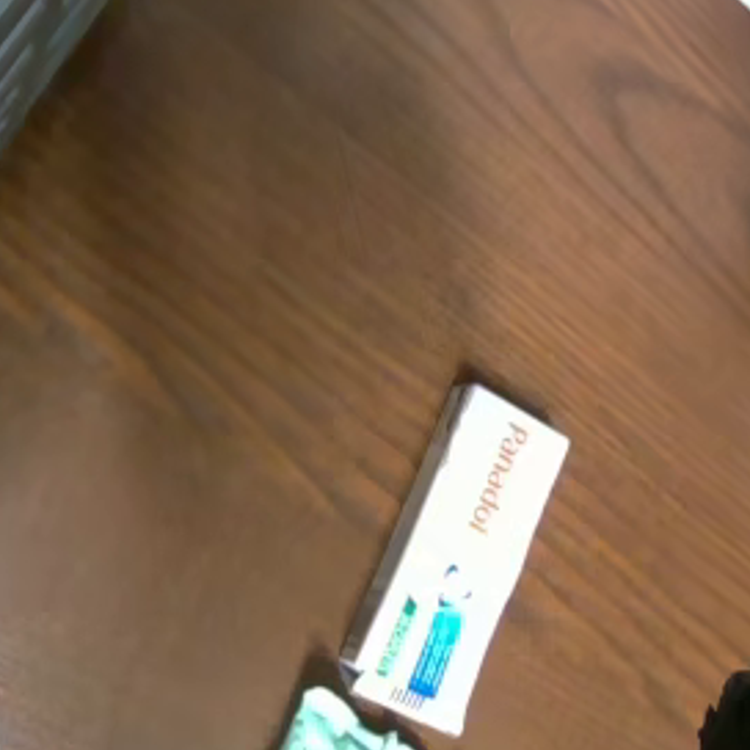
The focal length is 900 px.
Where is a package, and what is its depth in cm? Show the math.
Position in the image: (472, 514)
Opposite edges: (394, 709), (511, 403)
Size in the image = sqrt((511 - 394)^2 + (709 - 403)^2) = 328 px
Physical size: about 12.8 cm
Depth = focal length * physical size / size in the image = 900 * 12.8 / 328 = 35.1 cm
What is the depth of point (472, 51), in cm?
40.9
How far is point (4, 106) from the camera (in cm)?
25.5
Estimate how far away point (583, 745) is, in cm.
38.9
